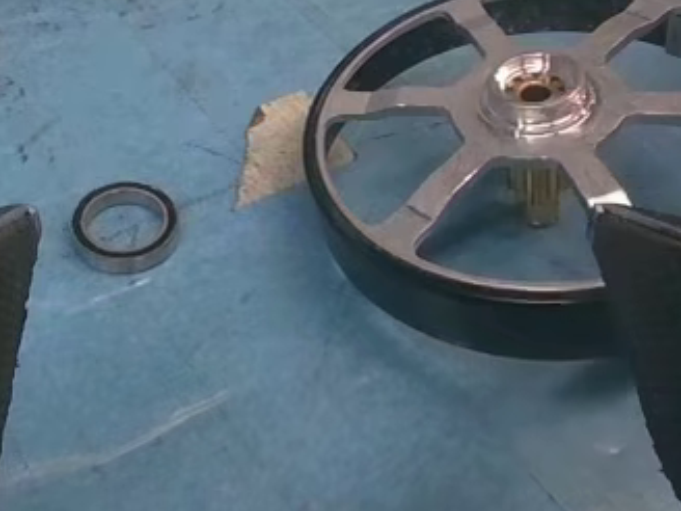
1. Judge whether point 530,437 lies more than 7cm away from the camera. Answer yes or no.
yes
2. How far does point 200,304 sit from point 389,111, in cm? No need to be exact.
5cm
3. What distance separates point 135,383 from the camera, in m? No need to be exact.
0.13m
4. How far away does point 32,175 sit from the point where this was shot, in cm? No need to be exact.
16cm
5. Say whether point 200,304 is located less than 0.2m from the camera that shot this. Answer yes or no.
yes
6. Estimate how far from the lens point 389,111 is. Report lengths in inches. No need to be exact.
6in
